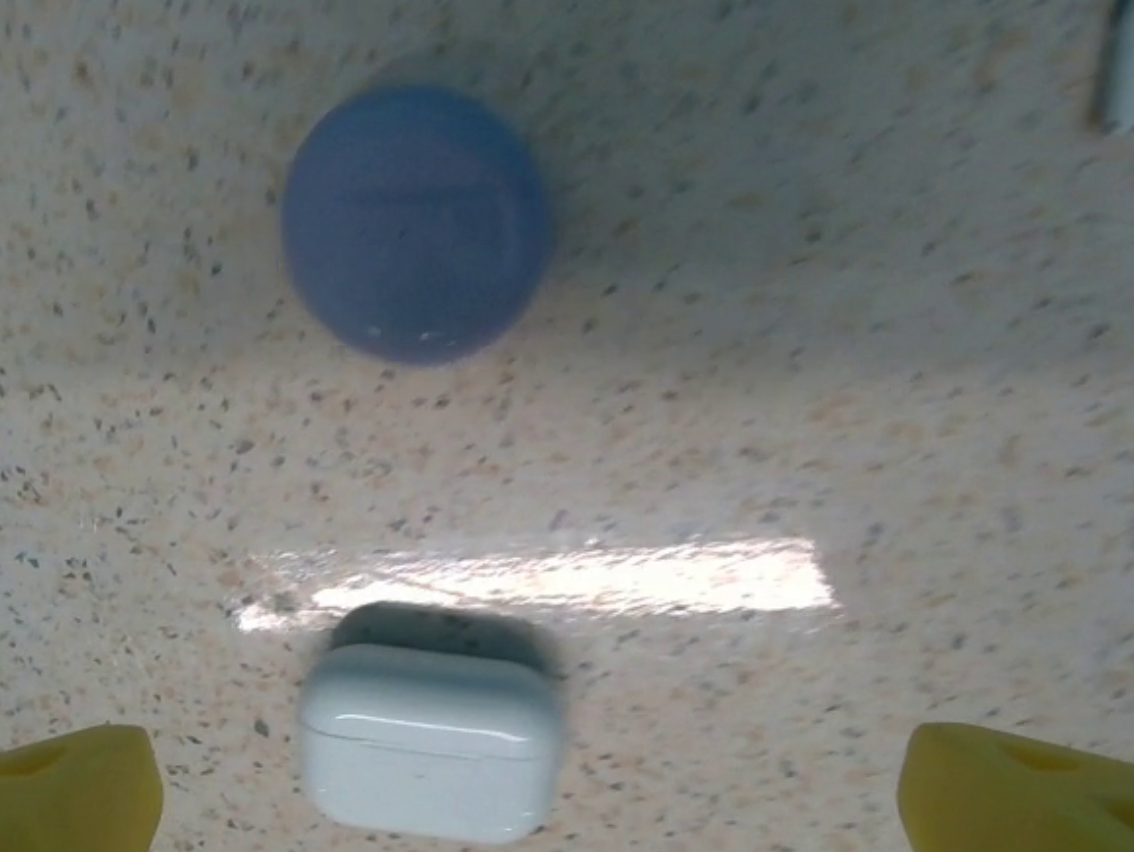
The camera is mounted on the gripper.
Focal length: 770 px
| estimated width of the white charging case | 5.6 centimeters |
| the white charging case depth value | 16.3 centimeters |
